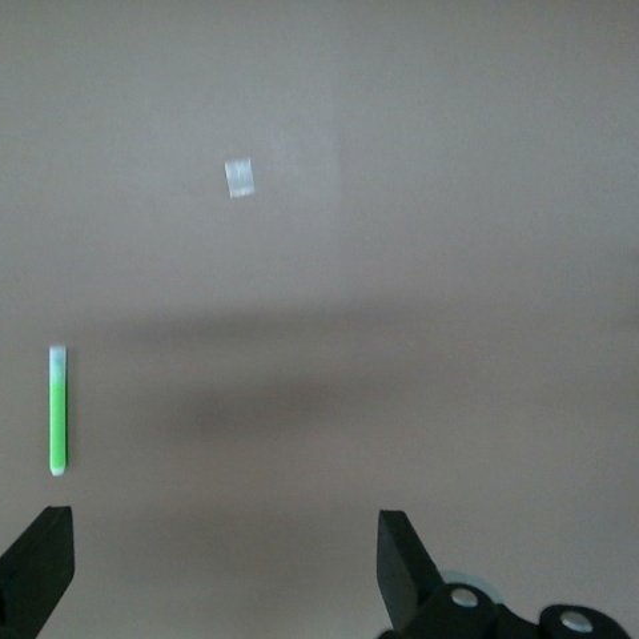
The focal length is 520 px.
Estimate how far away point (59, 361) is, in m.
0.511
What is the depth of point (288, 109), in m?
0.466
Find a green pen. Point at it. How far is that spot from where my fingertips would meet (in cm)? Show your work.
Where the fingertips would meet: at (227, 520), depth ≈ 16.4 cm
Green pen: at (56, 352), depth ≈ 50.9 cm
Ahead = object depth - fingertip depth = 50.9 - 16.4 = 34.5 cm
Right of the fingertips ≈ -19.0 cm
Down from the fingertips ≈ -3.6 cm
Total distance = sqrt(ahead^2 + right^2 + down^2) = sqrt(34.5^2 + (-19.0)^2 + (-3.6)^2) = 39.6 cm
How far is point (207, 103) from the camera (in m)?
0.465
